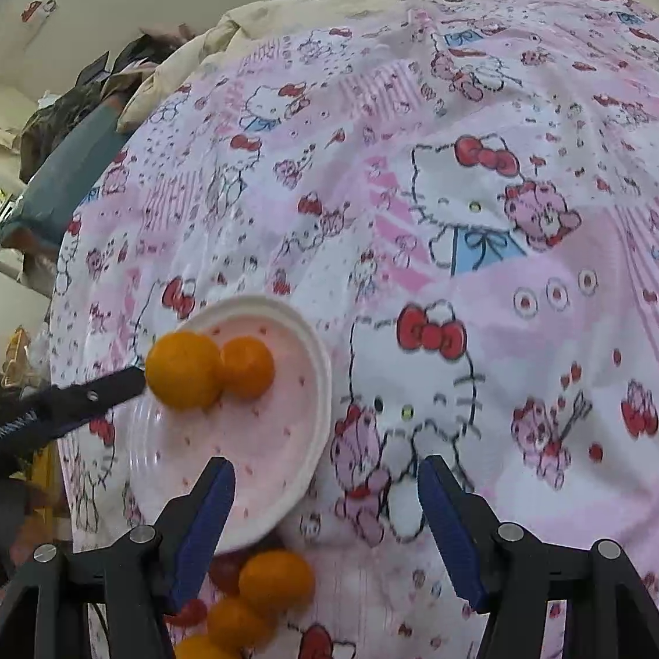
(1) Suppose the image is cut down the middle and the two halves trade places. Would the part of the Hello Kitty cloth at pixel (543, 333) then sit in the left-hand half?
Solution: yes
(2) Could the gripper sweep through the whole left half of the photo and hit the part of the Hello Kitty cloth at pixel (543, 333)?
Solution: no
